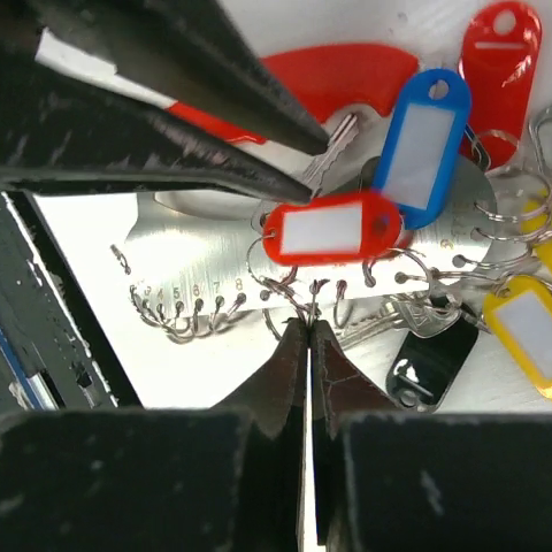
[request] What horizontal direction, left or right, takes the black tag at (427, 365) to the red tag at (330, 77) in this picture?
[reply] Left.
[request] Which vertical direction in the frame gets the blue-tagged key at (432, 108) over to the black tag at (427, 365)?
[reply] Down.
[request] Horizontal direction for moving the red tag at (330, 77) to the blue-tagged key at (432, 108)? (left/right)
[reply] Right.
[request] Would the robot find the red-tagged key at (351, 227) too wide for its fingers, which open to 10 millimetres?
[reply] Yes.
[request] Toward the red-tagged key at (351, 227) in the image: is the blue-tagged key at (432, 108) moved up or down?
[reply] Down.
